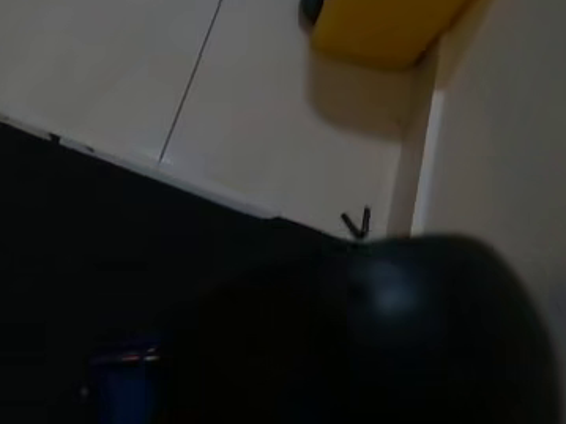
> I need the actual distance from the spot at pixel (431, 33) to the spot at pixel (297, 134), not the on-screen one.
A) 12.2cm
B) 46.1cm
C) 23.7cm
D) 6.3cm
C
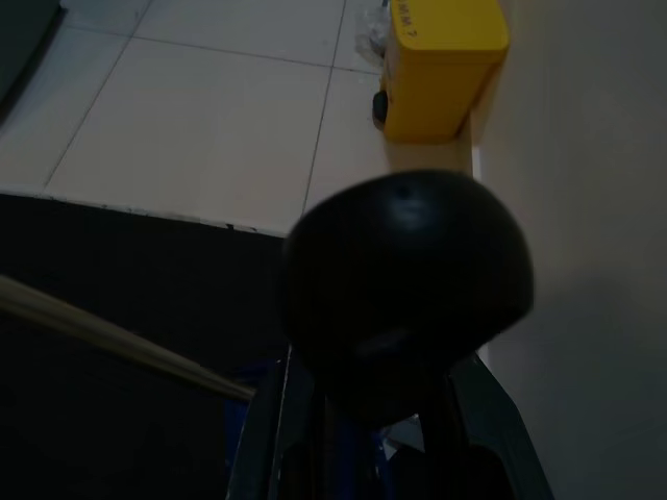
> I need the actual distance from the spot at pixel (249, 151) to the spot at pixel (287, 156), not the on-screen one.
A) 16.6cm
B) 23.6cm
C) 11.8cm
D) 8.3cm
D
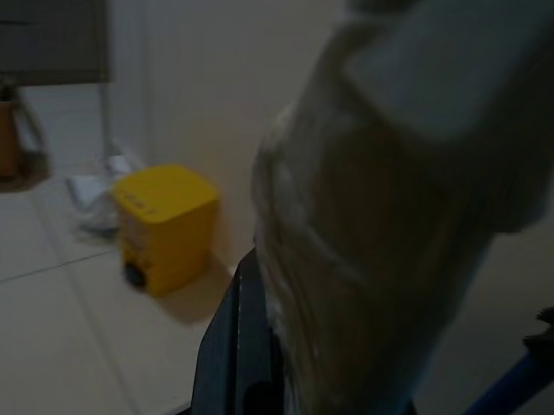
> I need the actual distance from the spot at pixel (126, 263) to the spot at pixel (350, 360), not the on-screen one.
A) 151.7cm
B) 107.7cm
B
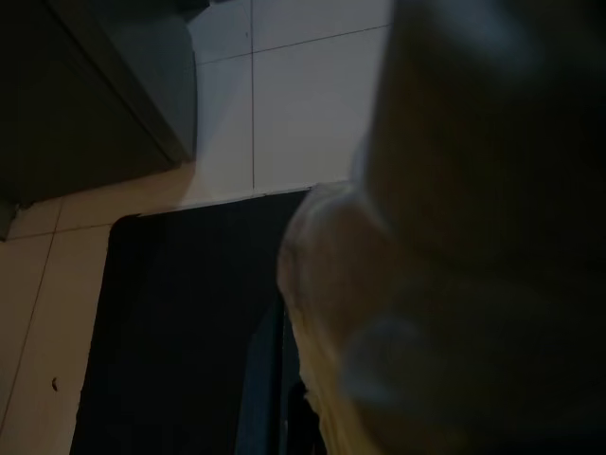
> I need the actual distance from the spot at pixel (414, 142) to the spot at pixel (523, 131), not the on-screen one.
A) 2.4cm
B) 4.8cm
A
